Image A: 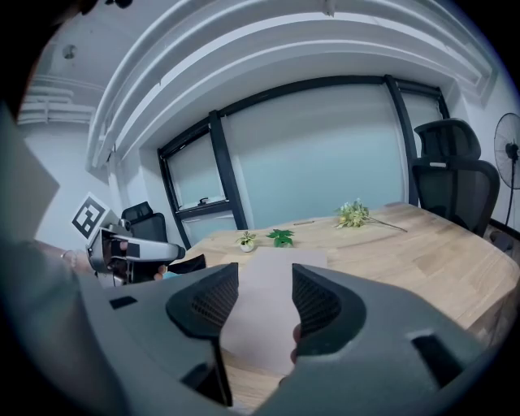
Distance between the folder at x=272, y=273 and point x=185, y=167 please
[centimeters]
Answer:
144.9cm.
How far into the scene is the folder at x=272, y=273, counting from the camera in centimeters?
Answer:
29.8cm.
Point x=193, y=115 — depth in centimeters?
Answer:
88.6cm.
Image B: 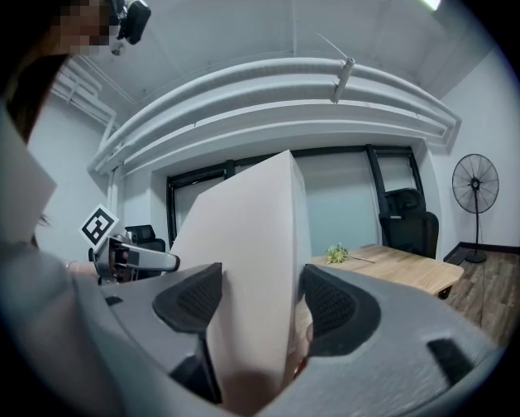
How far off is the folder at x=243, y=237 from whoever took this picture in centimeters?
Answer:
10.9cm.
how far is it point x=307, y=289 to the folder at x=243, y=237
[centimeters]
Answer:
6.7cm.
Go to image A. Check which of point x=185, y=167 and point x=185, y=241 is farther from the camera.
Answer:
Point x=185, y=241.
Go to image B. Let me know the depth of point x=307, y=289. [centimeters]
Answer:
7.9cm.
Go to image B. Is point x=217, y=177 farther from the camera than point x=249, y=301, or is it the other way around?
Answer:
Point x=217, y=177.
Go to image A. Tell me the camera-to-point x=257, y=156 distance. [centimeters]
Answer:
103.3cm.
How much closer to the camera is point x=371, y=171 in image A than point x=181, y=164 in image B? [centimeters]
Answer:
40.8cm.
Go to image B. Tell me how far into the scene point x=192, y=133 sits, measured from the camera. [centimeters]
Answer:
104.3cm.
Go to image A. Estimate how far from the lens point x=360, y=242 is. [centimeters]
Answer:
37.8cm.
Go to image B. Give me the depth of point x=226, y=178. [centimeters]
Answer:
131.4cm.
